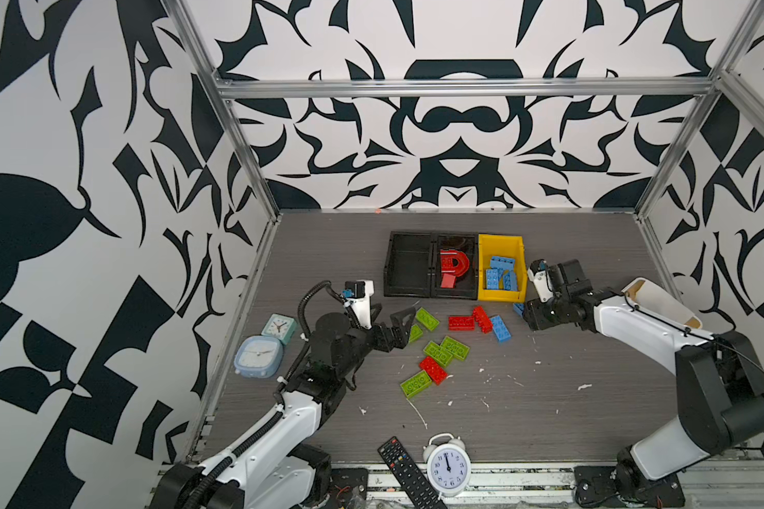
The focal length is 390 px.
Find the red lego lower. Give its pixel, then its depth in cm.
(438, 374), 88.8 cm
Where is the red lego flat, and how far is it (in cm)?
(456, 323), 97.9 cm
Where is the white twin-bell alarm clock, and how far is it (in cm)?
(446, 456), 76.9 cm
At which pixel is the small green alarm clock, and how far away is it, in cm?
(282, 327), 95.7 cm
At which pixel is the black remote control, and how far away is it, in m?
(406, 472), 0.759 m
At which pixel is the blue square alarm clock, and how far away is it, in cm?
(255, 356), 89.8 cm
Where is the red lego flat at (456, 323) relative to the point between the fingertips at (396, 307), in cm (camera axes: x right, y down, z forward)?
13.5, 5.9, 14.6
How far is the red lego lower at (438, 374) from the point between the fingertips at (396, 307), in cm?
19.1
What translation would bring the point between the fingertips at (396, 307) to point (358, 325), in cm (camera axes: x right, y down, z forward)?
-6.2, 2.1, -8.7
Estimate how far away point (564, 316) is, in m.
0.77
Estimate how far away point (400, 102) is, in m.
1.01
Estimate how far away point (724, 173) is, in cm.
93.4
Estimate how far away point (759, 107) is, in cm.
81.5
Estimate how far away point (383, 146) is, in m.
1.11
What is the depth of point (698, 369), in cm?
46.2
